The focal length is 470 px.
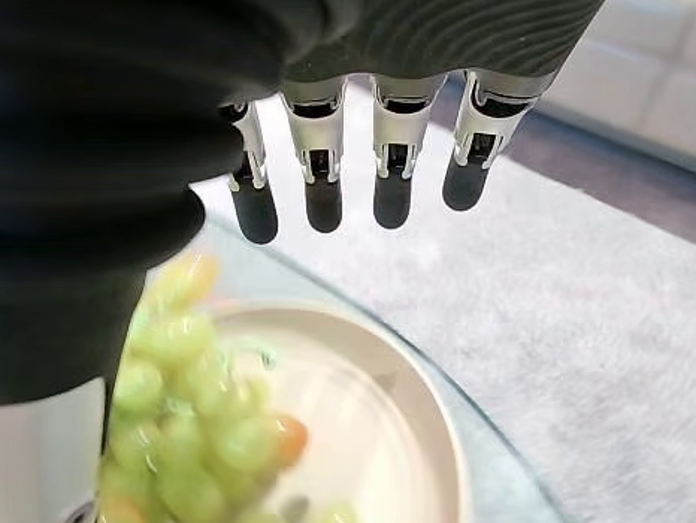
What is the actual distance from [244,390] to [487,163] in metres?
0.16

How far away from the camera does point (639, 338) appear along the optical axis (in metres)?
0.81

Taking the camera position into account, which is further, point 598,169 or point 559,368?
point 598,169

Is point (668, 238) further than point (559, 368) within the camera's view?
Yes

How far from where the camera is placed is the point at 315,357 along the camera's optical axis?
10.21 inches

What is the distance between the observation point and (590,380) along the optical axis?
2.443 ft

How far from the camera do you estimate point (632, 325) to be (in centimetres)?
82.8

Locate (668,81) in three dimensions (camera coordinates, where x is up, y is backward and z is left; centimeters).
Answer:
(34.2, -97.7, -61.7)

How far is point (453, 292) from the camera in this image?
2.796ft

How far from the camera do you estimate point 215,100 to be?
0.220 feet

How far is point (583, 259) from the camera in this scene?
3.064ft

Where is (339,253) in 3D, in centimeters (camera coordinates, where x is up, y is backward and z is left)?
(1.4, -90.3, 1.6)

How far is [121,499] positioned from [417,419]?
5.53 inches

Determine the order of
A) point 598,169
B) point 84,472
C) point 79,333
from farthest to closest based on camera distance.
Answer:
point 598,169 → point 84,472 → point 79,333

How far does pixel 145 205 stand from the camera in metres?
0.06

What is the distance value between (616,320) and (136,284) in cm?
91.8

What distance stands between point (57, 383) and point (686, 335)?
0.98 m
